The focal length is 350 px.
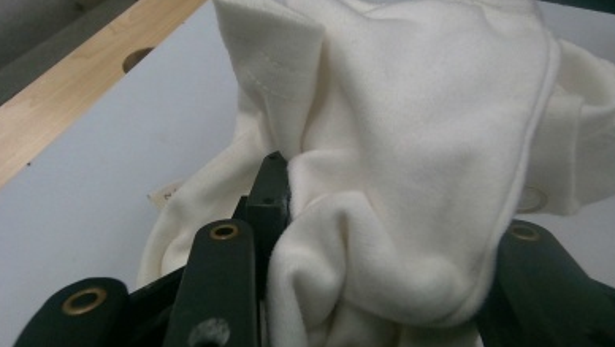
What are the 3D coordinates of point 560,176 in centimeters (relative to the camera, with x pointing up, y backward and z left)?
(-0.1, -8.2, -6.2)

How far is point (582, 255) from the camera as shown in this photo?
21.9 centimetres

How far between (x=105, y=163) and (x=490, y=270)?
281 mm

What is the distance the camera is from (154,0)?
0.426 metres

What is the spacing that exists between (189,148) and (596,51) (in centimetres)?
39.1

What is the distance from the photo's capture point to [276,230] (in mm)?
81

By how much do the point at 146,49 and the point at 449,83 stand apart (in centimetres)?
39.1

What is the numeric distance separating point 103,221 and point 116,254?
29 mm

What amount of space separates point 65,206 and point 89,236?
0.112ft

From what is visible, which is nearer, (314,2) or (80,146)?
(314,2)

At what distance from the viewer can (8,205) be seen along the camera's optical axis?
25.1 centimetres

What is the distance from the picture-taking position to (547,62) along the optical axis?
6.5cm

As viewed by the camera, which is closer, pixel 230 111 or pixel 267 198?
pixel 267 198

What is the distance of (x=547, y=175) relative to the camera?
0.082 meters

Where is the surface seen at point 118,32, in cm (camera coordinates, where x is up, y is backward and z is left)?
(16.1, -39.5, 21.6)

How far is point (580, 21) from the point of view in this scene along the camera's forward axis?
35.0cm

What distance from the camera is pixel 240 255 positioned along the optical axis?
0.215 ft

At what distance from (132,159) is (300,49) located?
0.240 metres

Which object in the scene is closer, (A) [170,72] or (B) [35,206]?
(B) [35,206]

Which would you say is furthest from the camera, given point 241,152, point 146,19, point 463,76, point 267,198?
point 146,19

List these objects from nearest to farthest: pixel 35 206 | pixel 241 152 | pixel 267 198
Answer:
pixel 267 198
pixel 241 152
pixel 35 206

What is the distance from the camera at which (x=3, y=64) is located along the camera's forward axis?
1.378 m

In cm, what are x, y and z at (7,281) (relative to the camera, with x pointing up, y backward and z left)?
(-6.8, -22.1, 19.0)
